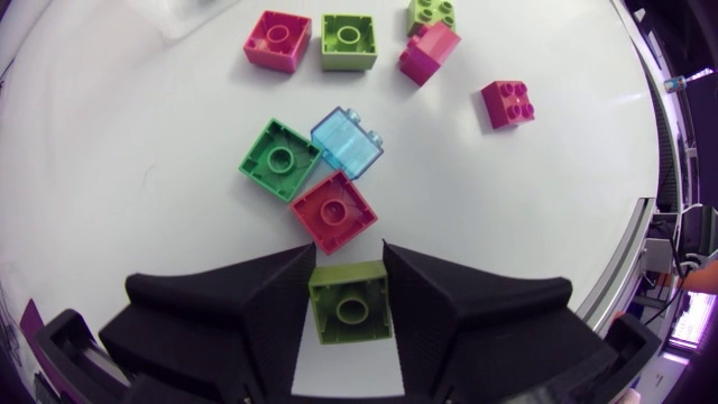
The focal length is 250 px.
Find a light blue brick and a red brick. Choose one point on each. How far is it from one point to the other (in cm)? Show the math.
Light blue brick: at (346, 143), depth: about 12.0 cm
Red brick: at (333, 211), depth: about 12.6 cm
Difference across the image: about 3.4 cm
Depth difference = 12.6 - 12.0 = 0.6 cm
Distance = sqrt(difference across the image^2 + depth difference^2) = sqrt(3.4^2 + 0.6^2) = 3.5 cm
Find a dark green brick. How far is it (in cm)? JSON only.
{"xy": [278, 159], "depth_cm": 13.0}
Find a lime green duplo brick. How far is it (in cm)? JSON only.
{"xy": [349, 305], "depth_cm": 9.7}
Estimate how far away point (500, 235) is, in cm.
15.8
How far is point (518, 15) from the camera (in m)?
0.178
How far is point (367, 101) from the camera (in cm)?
15.2
